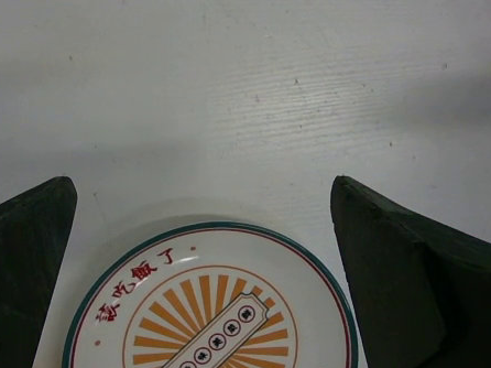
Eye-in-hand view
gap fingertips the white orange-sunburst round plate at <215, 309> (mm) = 180
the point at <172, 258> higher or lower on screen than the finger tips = lower
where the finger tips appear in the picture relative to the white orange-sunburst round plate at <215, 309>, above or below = above
